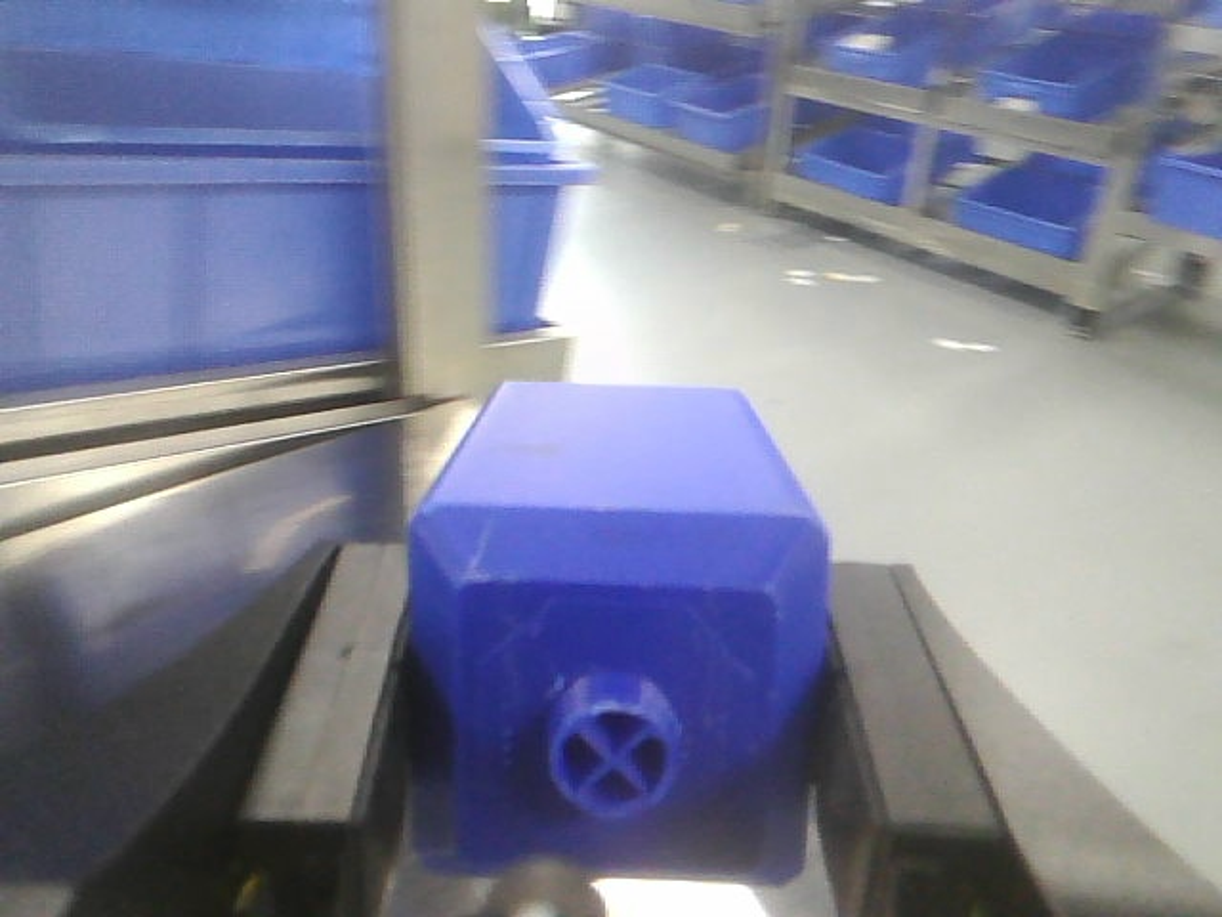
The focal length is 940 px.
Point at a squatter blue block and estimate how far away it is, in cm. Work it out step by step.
Pixel: (621, 543)
Edges: (413, 624), (824, 637)
Size in the image = sqrt((824 - 413)^2 + (637 - 624)^2) = 411 px
Physical size ≈ 4.1 cm
Distance from the camera = focal length * physical size / size in the image = 940 * 4.1 / 411 = 9.4 cm
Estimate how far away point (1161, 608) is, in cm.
180.7
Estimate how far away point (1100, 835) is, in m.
0.07
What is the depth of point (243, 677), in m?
0.08
